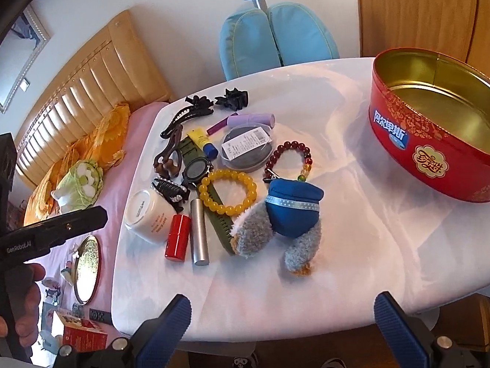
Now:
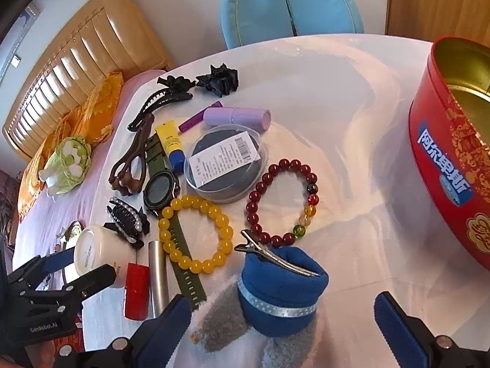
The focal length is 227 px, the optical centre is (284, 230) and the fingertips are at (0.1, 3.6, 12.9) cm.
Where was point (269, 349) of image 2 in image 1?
[289, 251]
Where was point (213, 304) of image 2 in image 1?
[250, 212]
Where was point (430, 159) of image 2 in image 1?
[381, 127]
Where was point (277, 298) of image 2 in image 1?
[294, 196]
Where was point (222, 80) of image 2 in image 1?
[237, 98]
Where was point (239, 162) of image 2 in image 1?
[258, 144]
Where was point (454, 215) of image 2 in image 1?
[404, 157]
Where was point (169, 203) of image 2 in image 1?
[206, 175]
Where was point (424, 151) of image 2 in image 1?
[377, 124]
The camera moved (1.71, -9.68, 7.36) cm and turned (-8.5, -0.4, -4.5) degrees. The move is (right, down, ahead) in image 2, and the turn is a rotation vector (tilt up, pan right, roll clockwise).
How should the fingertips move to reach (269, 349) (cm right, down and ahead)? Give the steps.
In image 1: (289, 251)
Lens distortion: too large to triangulate
Depth by eye ≈ 14.3 cm
Right of the camera ≈ -1.0 cm
Down from the camera ≈ 8.3 cm
From the fingertips = (right, down, depth) − fingertips = (-1.0, 8.3, 14.3) − (0.1, 3.6, 12.9) = (-1.1, 4.7, 1.4) cm
Would closing now pinch that exact spot? no
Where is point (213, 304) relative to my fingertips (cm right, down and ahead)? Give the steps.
In image 1: (250, 212)
Lens distortion: small
With the camera's turn undone = (250, 212) rotated by (8.5, 0.4, 4.5) degrees = (254, 175)
Shift in y = 175 − 304 = -129 px
Pixels from centre = 175 − 230 = -55 px
Depth = (focal length × move down − pixels from centre × move ahead) / shift = (227 × (-9.68) − (-55) × 7.36) / (-129) = (-2197.36 − (-404.8)) / (-129) = -1792.56 / (-129) = 13.9 cm
Right of the camera ≈ -4.7 cm
Down from the camera ≈ 4.9 cm
From the fingertips = (right, down, depth) − fingertips = (-4.7, 4.9, 13.9) − (0.1, 3.6, 12.9) = (-4.8, 1.3, 1.0) cm
Would closing now pinch that exact spot? maybe
